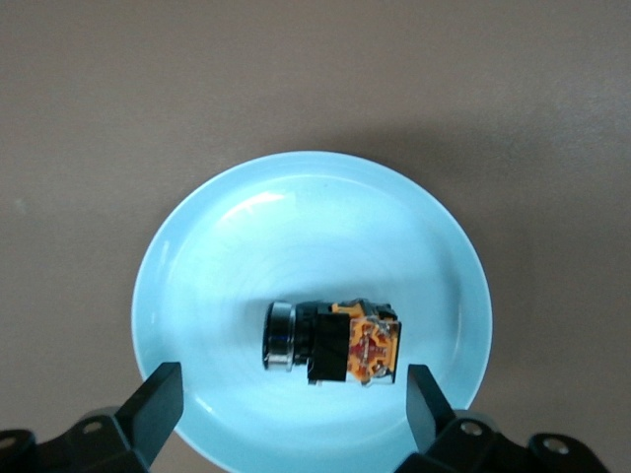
Tell me how far into the scene the pale blue plate at (295, 207) sits, measured from the camera. Use meters. Format: JSON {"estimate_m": 0.194}
Depth estimate for pixel (8, 227), please. Use meters. Format: JSON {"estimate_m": 0.209}
Quick check: how far is the pale blue plate at (295, 207) from the orange switch at (335, 341)? Use meters. Format: JSON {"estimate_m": 0.069}
Depth estimate for the orange switch at (335, 341), please. Use meters. Format: JSON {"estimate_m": 0.184}
depth from camera for pixel (177, 21)
Use meters. Format: JSON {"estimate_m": 0.189}
Any idea how far pixel (113, 317) is from pixel (32, 112)? Use meters. Format: JSON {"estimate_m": 0.117}
